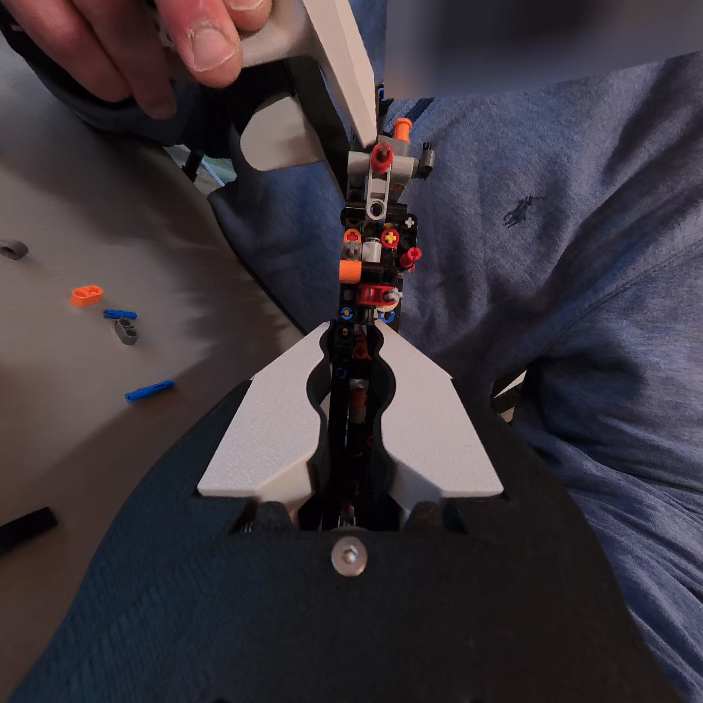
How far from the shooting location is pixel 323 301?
11.37 inches

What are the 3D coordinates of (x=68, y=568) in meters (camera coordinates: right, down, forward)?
(-0.105, 0.080, 0.109)

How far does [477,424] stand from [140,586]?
0.077 meters

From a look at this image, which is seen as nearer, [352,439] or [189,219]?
[352,439]

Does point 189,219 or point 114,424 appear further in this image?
point 189,219

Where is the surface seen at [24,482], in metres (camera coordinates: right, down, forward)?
(-0.127, 0.051, 0.115)

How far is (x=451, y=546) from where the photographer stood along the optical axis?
0.050m

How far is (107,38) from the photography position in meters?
0.119

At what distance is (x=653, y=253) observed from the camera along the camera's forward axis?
0.196 m

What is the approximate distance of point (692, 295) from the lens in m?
0.197

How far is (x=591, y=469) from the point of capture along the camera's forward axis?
0.223 metres

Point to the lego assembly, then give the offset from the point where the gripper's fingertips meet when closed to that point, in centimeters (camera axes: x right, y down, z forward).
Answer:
(374,262), offset (0.9, -1.8, -4.2)

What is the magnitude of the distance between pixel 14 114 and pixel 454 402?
37.9cm

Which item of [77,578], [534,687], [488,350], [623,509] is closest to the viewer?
[534,687]

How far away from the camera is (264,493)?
0.207ft

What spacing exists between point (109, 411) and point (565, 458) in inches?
12.33

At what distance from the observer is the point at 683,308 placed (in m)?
0.200

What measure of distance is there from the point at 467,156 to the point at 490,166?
0.018 meters
